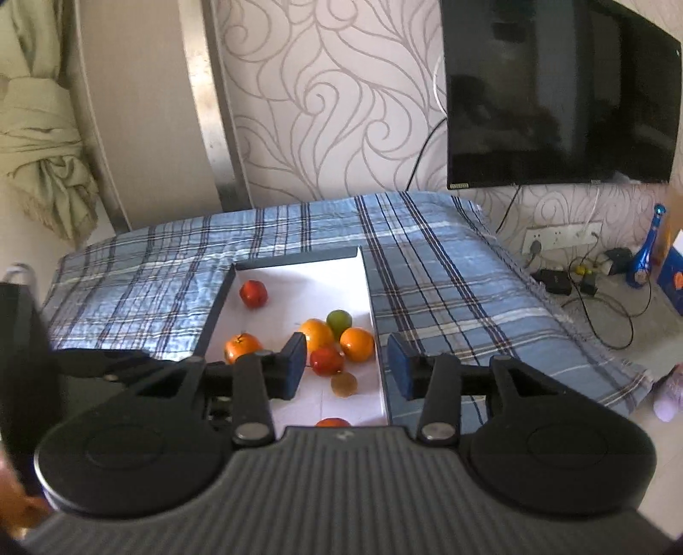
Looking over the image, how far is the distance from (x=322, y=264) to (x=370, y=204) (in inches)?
8.46

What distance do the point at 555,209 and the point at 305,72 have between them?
0.771 meters

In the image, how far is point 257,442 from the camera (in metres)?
0.053

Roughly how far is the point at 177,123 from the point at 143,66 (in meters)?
0.165

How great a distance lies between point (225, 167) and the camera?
621 millimetres

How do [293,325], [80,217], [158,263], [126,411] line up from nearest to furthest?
[126,411]
[293,325]
[158,263]
[80,217]

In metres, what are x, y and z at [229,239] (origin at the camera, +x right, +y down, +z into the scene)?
(-0.210, -0.041, 0.541)

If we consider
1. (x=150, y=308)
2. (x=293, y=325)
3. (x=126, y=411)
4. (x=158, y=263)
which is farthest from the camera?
(x=158, y=263)

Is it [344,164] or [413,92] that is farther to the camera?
[344,164]

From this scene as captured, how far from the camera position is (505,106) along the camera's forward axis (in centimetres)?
55.2

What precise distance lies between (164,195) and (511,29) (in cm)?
85.6

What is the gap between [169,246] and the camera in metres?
0.539

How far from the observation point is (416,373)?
90 mm

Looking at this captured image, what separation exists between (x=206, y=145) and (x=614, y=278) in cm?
130.8

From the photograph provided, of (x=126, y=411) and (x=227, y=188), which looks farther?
(x=227, y=188)

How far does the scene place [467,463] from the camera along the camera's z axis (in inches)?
1.81

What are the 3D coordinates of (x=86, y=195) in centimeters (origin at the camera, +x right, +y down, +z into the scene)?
(-64.2, -16.4, 57.4)

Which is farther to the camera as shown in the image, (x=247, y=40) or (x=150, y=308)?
(x=247, y=40)

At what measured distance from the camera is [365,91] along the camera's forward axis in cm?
60.7

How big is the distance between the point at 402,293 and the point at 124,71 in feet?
2.384

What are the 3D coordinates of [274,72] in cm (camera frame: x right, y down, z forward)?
(-15.1, -39.9, 57.0)

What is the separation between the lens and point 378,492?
0.134 feet

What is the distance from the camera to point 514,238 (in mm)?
826
